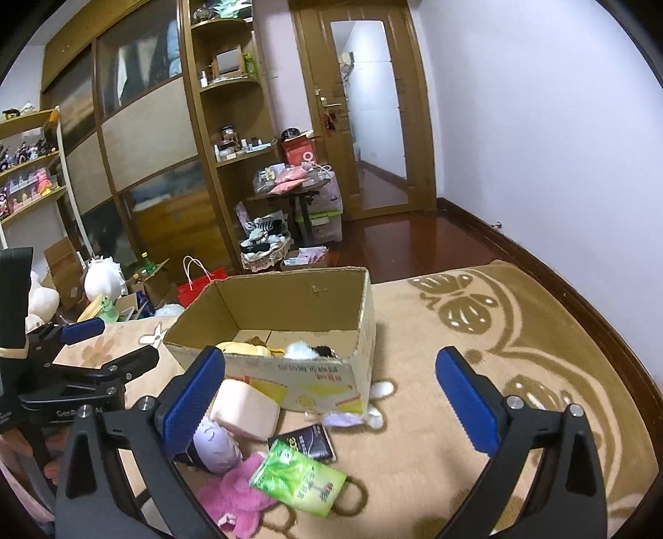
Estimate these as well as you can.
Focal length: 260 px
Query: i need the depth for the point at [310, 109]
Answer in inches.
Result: It's 60.1in away.
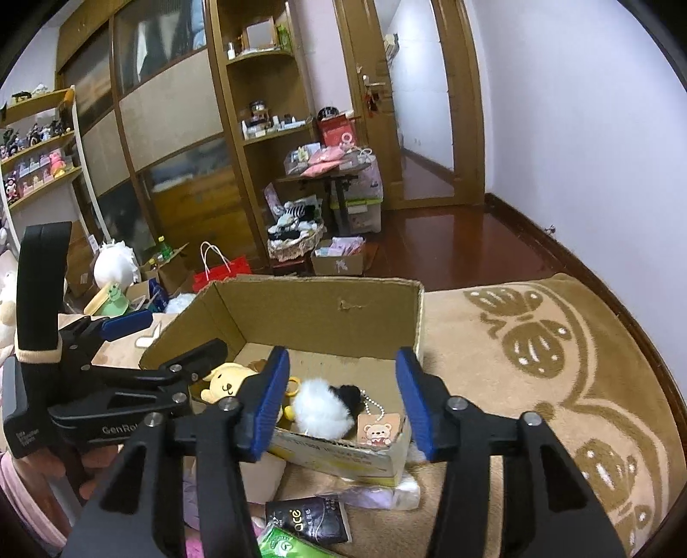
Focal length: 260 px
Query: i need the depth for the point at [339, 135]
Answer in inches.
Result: It's 55.0in away.
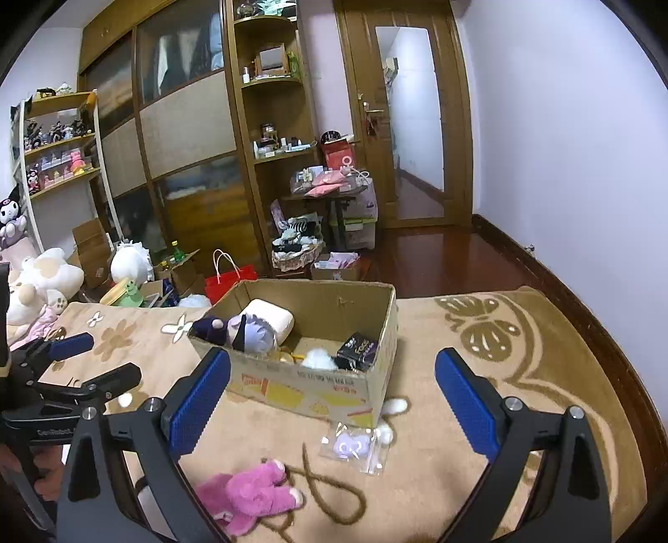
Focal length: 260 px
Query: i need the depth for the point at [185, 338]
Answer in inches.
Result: It's 17.8in away.
